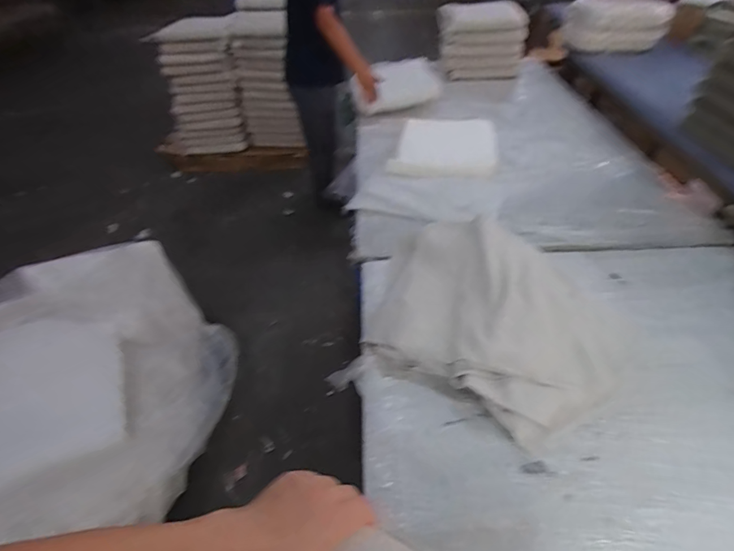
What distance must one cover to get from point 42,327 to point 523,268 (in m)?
1.52

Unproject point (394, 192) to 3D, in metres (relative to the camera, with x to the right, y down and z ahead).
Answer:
(0.109, -0.323, 1.591)

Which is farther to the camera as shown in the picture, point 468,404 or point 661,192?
point 661,192

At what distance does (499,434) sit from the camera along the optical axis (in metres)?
0.87

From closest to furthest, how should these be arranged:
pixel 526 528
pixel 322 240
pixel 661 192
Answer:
pixel 526 528 → pixel 661 192 → pixel 322 240

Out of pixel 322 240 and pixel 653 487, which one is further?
pixel 322 240

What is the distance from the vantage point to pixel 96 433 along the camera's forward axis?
1.23 meters

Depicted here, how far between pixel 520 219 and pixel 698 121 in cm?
79.9

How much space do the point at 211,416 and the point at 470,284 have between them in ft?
3.24

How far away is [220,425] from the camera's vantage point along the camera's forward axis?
1597 millimetres

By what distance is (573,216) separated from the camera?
1.44 m

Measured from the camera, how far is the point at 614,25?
2.07m

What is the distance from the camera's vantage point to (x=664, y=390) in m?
0.92

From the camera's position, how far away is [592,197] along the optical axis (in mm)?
1510

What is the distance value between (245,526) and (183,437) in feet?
3.47

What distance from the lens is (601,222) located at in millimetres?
1417

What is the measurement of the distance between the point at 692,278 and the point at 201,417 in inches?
63.01

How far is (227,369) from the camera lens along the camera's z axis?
1596 millimetres

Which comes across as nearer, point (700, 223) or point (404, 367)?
point (404, 367)

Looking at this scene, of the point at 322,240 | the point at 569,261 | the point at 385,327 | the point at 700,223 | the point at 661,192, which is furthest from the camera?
the point at 322,240

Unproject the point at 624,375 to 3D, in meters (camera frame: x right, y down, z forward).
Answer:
(0.586, 0.229, 0.930)

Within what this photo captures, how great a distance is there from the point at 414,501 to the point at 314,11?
2053 millimetres

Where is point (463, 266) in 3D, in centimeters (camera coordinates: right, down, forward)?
(25.7, -2.5, 108.0)
